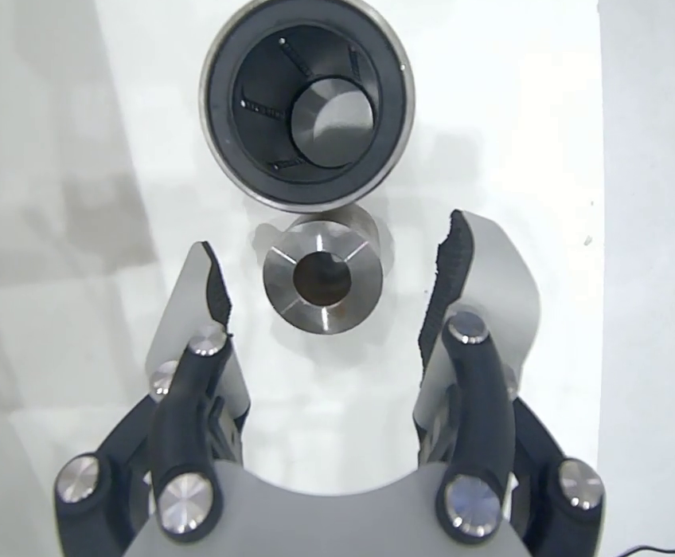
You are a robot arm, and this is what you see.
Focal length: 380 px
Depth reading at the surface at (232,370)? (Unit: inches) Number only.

3.6

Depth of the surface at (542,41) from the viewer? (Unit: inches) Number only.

5.1

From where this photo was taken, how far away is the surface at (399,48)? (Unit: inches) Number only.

3.0

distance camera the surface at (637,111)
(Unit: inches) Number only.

24.3

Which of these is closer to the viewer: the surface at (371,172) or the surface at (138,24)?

surface at (371,172)

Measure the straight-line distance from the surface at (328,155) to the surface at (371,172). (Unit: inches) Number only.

2.8

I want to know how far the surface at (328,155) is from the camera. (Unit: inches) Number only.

6.0

